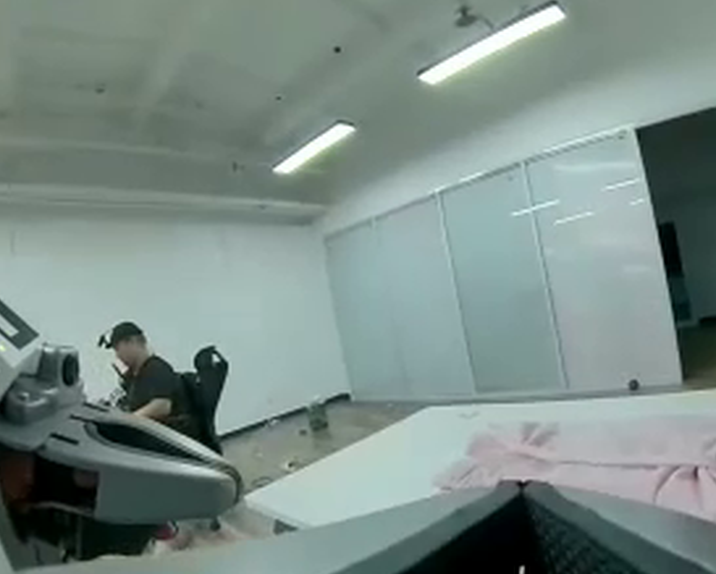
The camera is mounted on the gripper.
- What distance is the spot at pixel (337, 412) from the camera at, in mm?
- 3855 millimetres, roughly.
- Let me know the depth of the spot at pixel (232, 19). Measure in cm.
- Its depth is about 284 centimetres.
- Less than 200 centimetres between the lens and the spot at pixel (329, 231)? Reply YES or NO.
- NO.
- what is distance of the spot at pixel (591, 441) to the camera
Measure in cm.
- The spot at pixel (591, 441) sits about 49 centimetres away.
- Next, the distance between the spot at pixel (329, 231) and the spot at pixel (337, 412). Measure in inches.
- The distance is about 77 inches.
